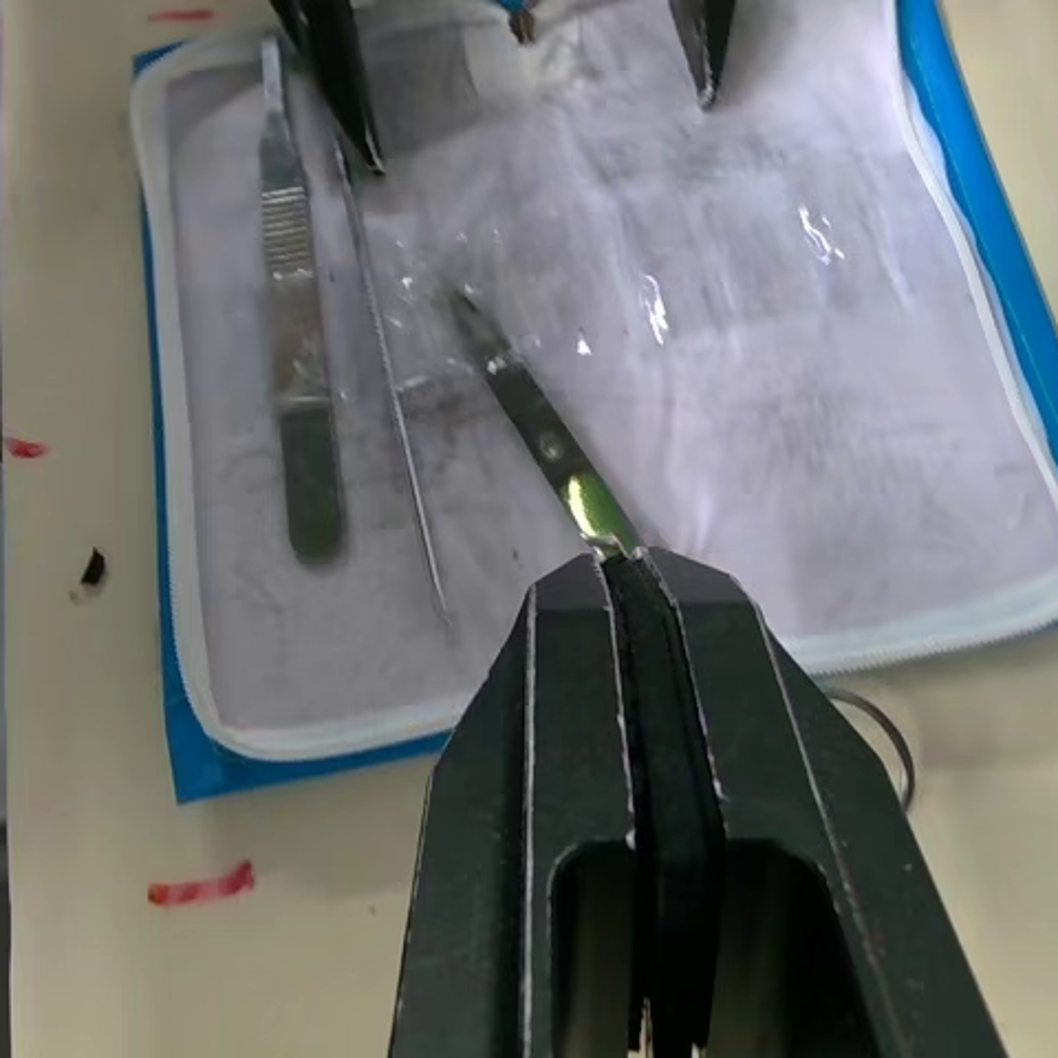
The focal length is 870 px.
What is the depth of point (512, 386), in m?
0.17
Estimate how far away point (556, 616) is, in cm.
7.5
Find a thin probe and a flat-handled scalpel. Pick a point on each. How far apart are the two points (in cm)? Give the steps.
Thin probe: pixel (395, 400), depth: about 17.5 cm
Flat-handled scalpel: pixel (298, 375), depth: about 17.7 cm
Difference across the image: about 2.1 cm
Depth difference = 17.7 - 17.5 = 0.2 cm
Straight-line distance = sqrt(difference across the image^2 + depth difference^2) = sqrt(2.1^2 + 0.2^2) = 2.1 cm
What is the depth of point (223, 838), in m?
0.16
